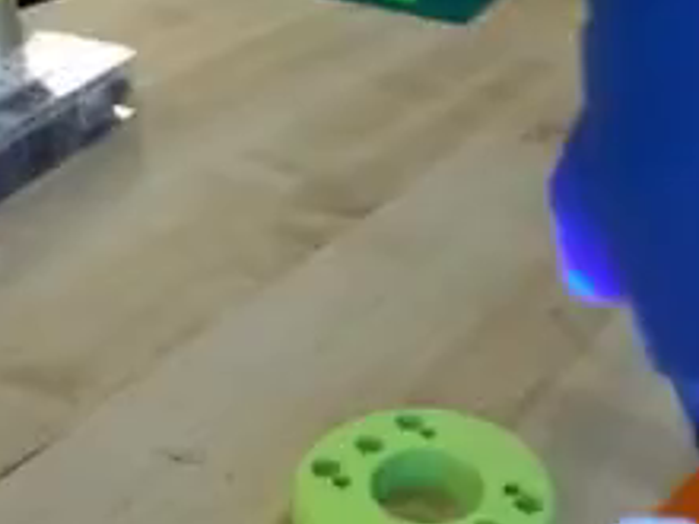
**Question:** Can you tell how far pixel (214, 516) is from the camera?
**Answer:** 15.9 in

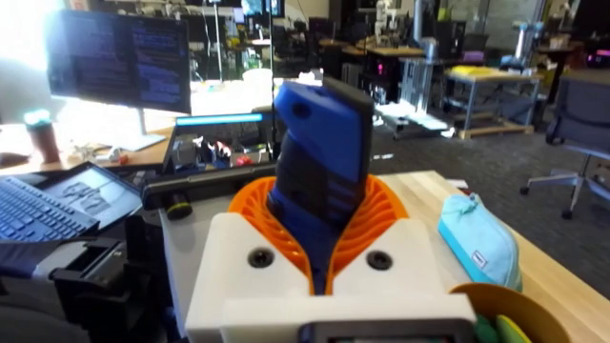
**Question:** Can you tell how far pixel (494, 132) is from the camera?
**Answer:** 157.8 in

